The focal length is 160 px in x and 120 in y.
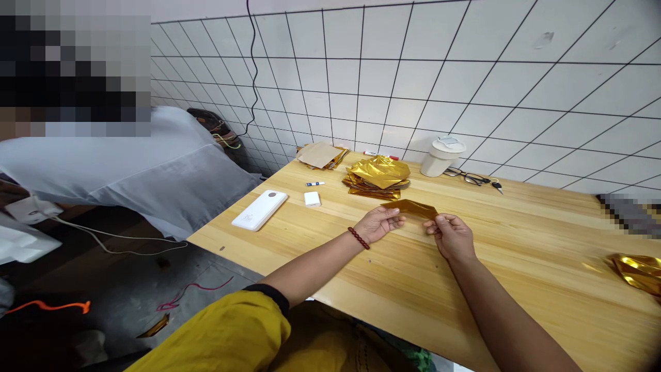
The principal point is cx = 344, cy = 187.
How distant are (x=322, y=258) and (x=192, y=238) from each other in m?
0.343

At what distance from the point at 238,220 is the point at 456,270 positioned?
0.495 meters

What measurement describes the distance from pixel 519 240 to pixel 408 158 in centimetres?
44.0

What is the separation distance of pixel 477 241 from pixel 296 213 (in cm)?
46.0

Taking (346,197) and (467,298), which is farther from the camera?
(346,197)

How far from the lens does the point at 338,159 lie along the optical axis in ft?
2.034

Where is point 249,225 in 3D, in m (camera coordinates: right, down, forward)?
(-0.228, 0.120, 0.392)

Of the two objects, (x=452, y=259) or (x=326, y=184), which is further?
(x=326, y=184)

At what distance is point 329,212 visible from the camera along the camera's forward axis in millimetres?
451

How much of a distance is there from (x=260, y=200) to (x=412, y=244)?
0.412m

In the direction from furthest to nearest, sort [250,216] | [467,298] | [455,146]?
1. [455,146]
2. [250,216]
3. [467,298]

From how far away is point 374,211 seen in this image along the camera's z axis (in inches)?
15.59

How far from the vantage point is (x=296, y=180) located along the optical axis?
0.540 m

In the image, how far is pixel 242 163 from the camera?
1.193m

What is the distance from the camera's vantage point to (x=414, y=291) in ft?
1.019

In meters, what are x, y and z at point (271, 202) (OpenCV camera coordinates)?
(-0.194, 0.054, 0.438)

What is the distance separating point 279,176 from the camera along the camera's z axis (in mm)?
558

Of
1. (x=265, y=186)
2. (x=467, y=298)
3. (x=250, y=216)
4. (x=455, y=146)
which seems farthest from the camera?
(x=265, y=186)

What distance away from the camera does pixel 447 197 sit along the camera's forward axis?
1.605ft

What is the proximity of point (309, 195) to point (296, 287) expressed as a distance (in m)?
0.280

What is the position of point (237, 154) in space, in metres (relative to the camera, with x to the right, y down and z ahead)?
(-0.708, -0.293, 1.084)

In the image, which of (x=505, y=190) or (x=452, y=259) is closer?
(x=452, y=259)

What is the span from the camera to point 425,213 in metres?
0.360
